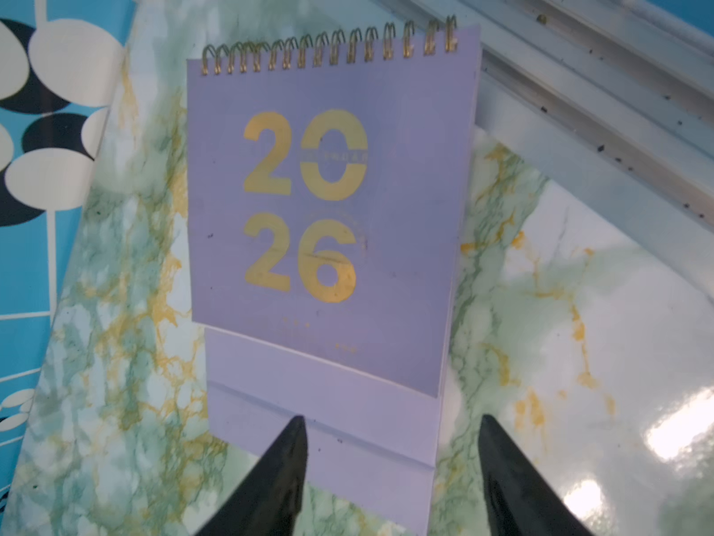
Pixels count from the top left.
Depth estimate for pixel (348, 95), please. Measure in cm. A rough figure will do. 13 centimetres, roughly.
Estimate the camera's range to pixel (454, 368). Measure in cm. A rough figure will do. Close to 13 centimetres.
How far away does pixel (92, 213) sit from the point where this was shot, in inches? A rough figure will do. 10 inches from the camera.
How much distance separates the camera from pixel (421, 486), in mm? Somewhere near 146 millimetres.
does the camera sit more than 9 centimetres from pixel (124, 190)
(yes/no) Yes.
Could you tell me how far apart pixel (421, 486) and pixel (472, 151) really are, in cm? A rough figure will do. That's roughly 15 centimetres.
